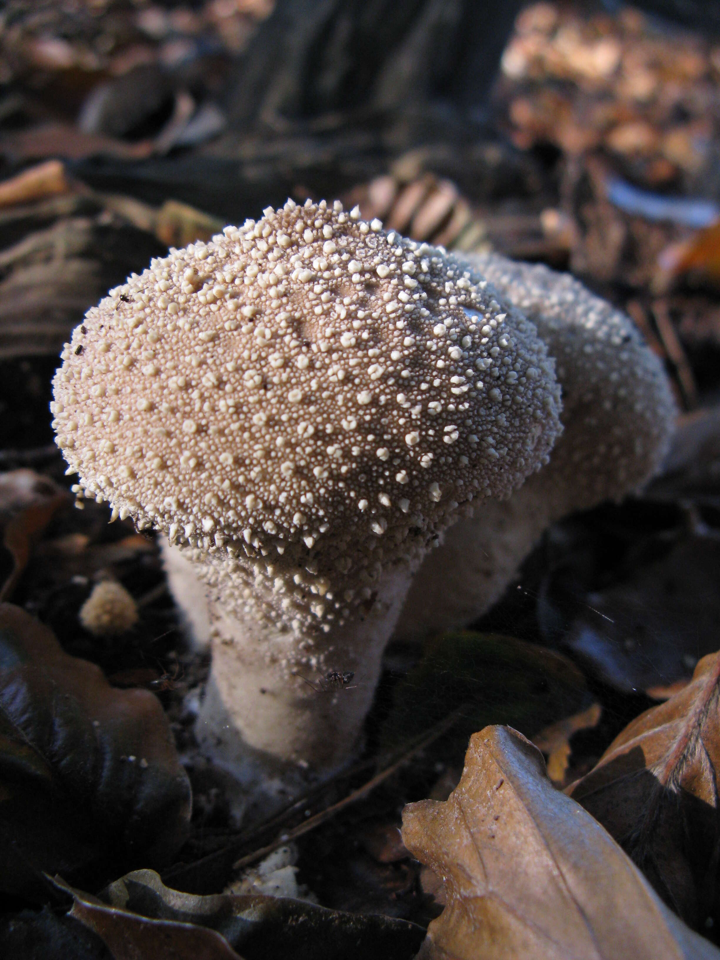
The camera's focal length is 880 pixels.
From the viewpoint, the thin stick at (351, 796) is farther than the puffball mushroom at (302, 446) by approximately 23 mm.
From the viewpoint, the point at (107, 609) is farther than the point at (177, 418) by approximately 33 mm.
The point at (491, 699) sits 90 mm from the camera.
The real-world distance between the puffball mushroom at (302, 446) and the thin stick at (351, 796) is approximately 43 mm.
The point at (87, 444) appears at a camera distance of 75 mm.
